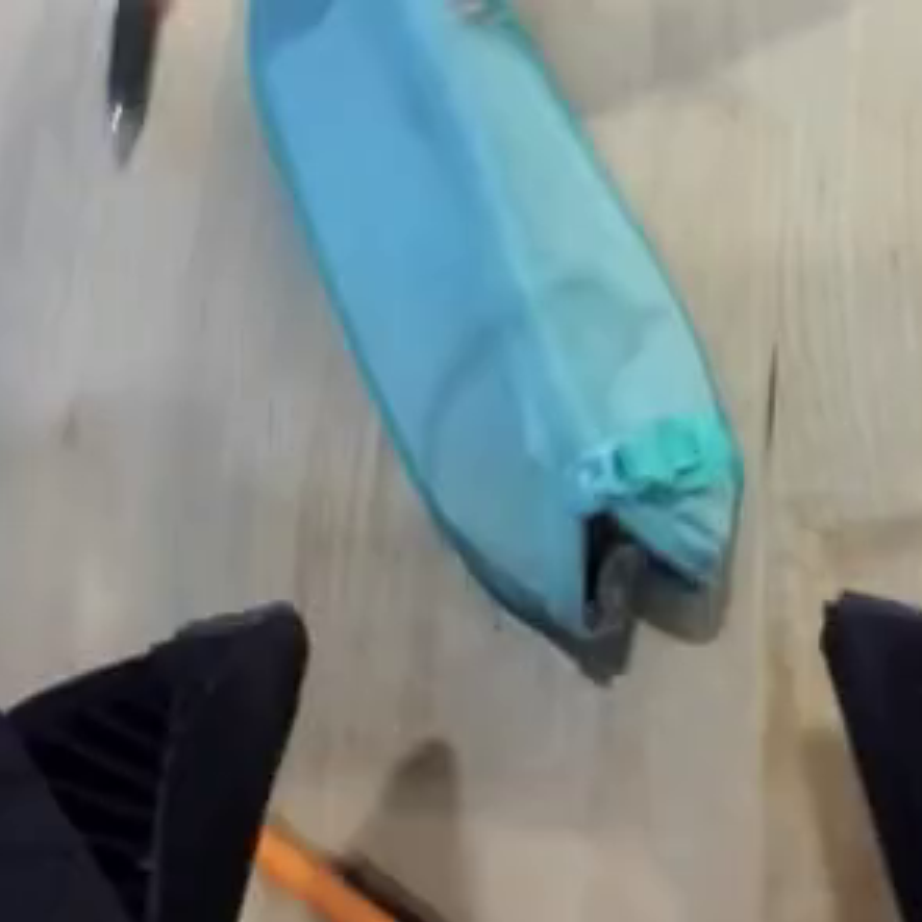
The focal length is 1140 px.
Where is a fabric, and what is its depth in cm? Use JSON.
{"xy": [520, 329], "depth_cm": 25.2}
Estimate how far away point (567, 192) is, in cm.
28.5
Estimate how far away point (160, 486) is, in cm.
34.3
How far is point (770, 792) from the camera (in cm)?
31.0
